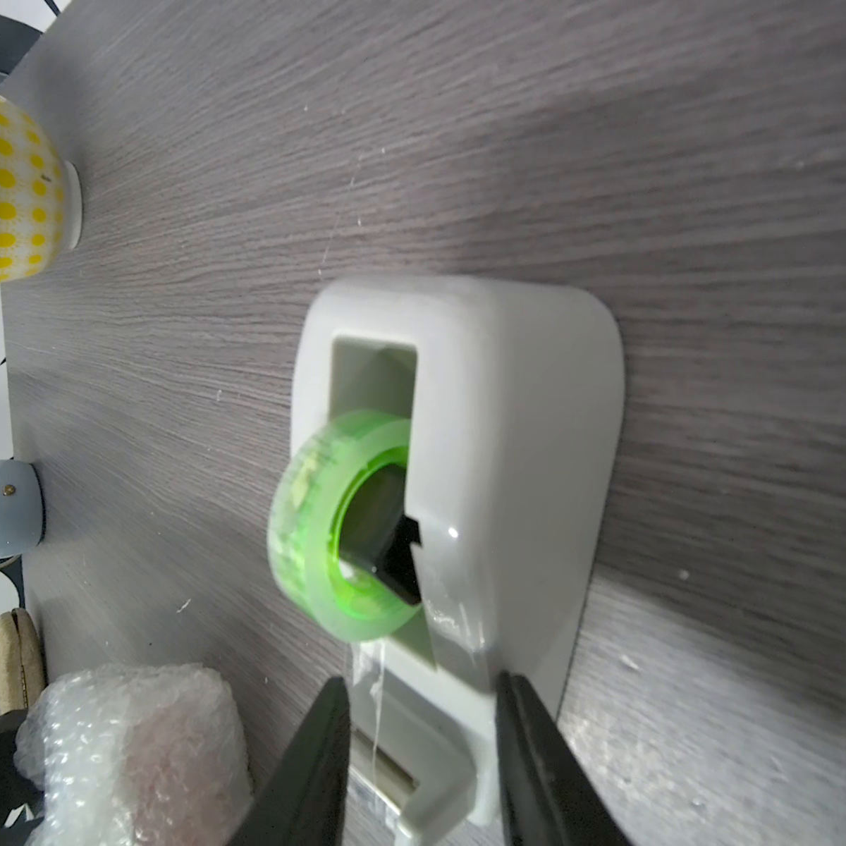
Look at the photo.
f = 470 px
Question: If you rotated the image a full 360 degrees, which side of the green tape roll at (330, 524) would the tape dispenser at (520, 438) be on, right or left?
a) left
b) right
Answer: b

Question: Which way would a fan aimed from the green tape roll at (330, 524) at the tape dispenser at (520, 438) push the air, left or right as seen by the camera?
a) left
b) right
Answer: b

